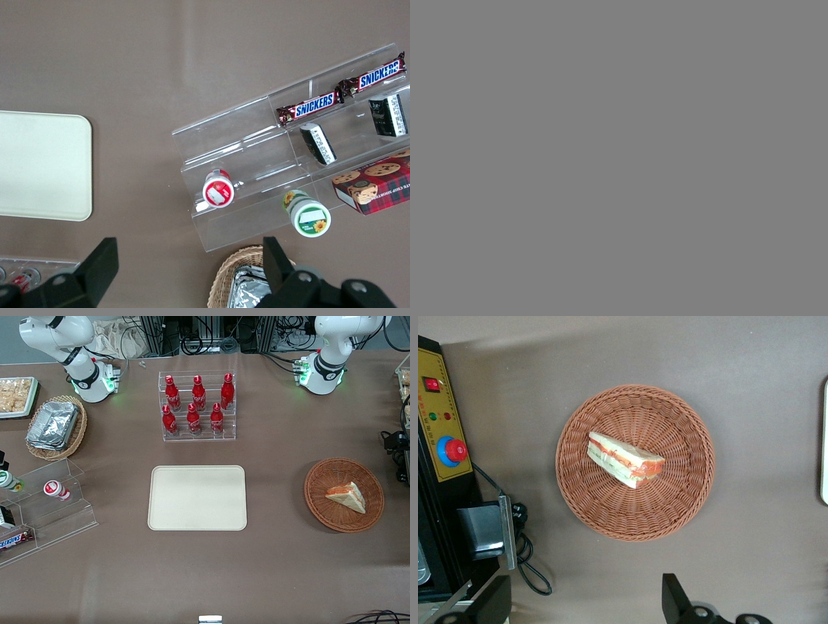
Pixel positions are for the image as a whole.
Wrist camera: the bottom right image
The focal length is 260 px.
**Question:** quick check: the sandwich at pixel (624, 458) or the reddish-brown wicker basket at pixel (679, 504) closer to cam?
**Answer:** The sandwich.

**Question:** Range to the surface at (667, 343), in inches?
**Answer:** About 19.2 in.

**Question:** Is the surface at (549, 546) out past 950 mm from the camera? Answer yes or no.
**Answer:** No.

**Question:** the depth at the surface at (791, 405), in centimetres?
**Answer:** About 49.3 cm.

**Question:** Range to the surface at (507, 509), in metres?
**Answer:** About 0.493 m.

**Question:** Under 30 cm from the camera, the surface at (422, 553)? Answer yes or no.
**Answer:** No.

